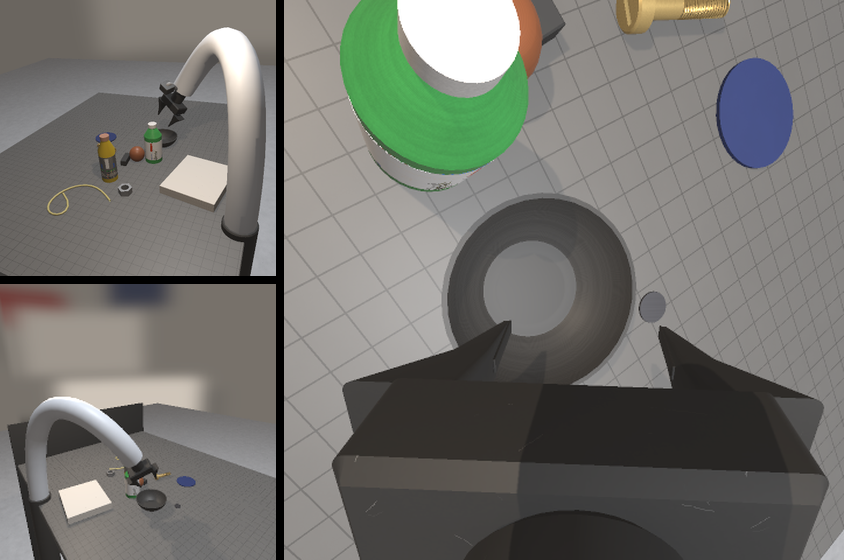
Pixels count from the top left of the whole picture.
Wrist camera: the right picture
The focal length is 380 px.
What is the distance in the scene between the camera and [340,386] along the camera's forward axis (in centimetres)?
23.2

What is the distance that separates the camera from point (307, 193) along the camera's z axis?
214 mm

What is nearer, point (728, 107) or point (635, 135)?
point (635, 135)

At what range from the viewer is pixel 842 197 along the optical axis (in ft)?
1.285

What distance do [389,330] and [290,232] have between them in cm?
7.3

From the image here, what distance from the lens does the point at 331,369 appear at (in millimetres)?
229

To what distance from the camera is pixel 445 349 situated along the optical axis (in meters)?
0.253

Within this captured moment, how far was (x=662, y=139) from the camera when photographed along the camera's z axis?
0.296 meters

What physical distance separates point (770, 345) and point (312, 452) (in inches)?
15.11

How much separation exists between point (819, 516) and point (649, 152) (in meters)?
0.482

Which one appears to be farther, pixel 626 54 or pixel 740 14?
pixel 740 14

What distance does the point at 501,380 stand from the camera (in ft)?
0.772

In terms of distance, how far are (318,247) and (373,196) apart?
0.040 metres

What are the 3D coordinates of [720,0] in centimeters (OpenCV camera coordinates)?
(11.5, -20.4, 27.5)

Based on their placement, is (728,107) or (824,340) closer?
(728,107)

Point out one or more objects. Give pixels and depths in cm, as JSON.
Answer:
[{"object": "coin", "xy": [651, 307], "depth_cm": 31.0}, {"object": "coaster", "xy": [754, 113], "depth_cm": 32.5}, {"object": "bolt", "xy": [659, 9], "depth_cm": 25.8}, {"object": "bottle", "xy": [451, 65], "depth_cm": 10.0}, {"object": "bowl", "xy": [542, 287], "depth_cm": 26.9}]

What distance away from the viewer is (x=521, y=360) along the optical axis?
0.846 feet

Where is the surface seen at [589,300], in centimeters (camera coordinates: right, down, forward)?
(1.9, 1.5, 27.7)
